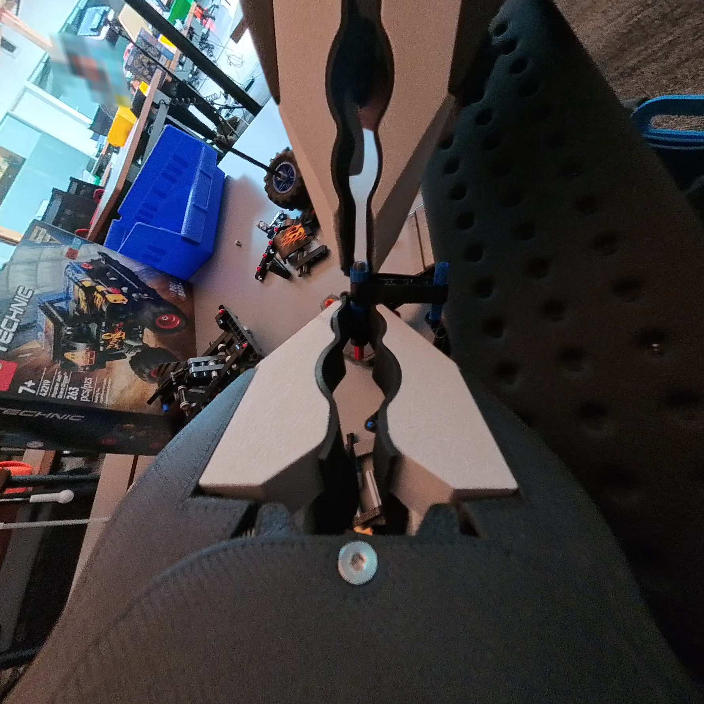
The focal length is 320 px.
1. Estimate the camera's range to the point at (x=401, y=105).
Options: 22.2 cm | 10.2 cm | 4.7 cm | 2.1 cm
10.2 cm
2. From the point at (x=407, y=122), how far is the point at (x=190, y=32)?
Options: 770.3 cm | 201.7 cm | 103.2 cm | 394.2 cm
394.2 cm
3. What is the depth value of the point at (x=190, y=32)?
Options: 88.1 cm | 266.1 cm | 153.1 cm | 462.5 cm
266.1 cm
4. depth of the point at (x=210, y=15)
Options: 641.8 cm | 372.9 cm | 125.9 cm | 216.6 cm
372.9 cm
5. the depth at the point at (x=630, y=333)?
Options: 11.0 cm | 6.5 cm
11.0 cm
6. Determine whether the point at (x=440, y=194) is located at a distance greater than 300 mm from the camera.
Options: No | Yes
No
